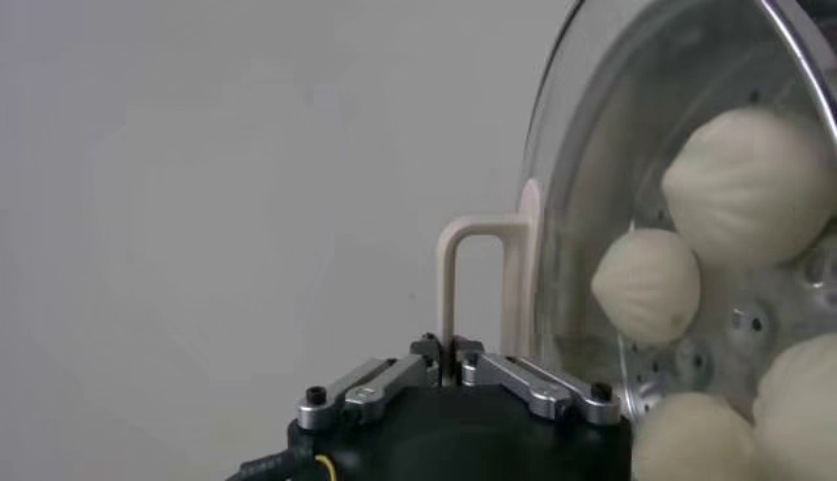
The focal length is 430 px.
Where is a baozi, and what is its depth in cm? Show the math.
Pixel: (646, 277)
Edges: (617, 241), (685, 331)
Apparent size = sqrt((685 - 617)**2 + (331 - 241)**2) = 113 px
Real size ~ 6.9 cm
Depth = focal length * real size / apparent size = 430 * 6.9 / 113 = 26.3 cm
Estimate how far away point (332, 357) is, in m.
0.530
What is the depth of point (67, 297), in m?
0.515
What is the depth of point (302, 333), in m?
0.525
